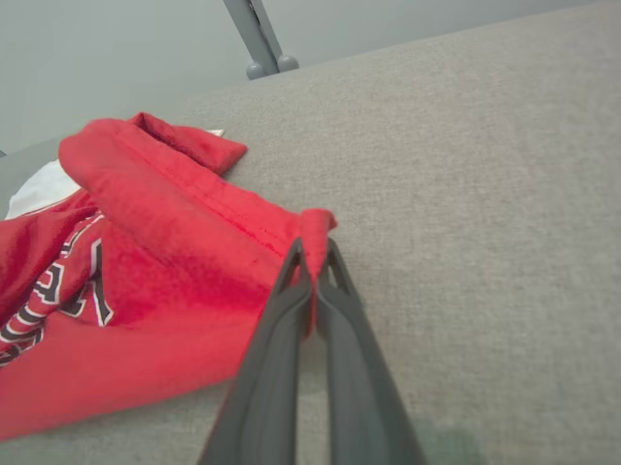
- If I'm looking through this camera, how far away is the garment at (119, 271)? (Unit: centimetres) Answer in JSON.
- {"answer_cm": 18.6}
- In terms of depth, which comes first from the camera: point (371, 63) or point (136, 245)? Answer in JSON.
- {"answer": "point (136, 245)"}
- Relative to the camera, is point (457, 438) nearer than point (529, 101)? Answer in JSON.
- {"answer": true}
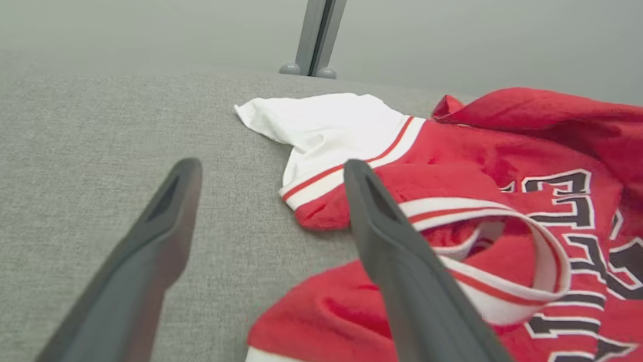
- If I'm looking through this camera, how far away is point (25, 85)? (Unit: centimetres) Answer in JSON.
- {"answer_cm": 27.0}
- In terms of depth, which comes first from the camera: point (328, 330) or the garment at (562, 225)? Answer in JSON.
- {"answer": "point (328, 330)"}
- Relative to the camera, is point (177, 105) nearer than point (32, 215)? Answer in JSON.
- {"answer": false}
